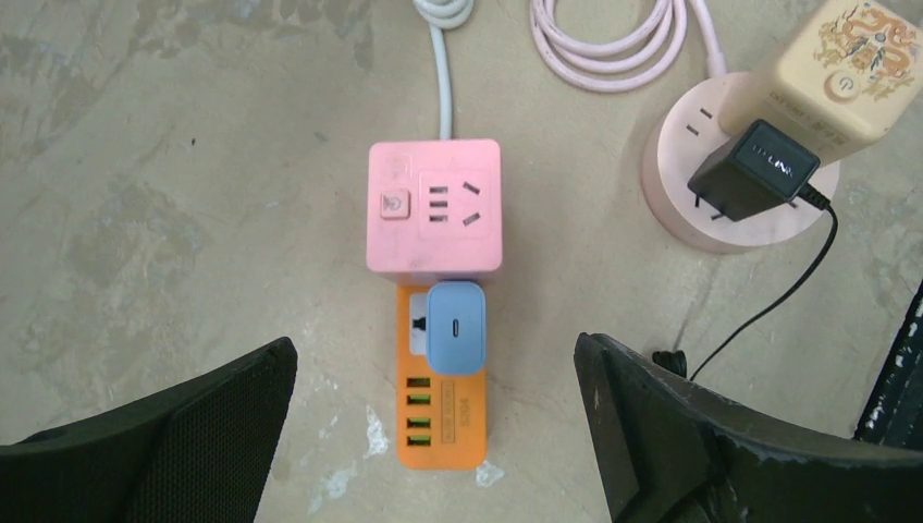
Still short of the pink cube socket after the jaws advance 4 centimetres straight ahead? Yes
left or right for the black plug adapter Right
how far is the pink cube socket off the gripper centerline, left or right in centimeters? Left: 0.7 centimetres
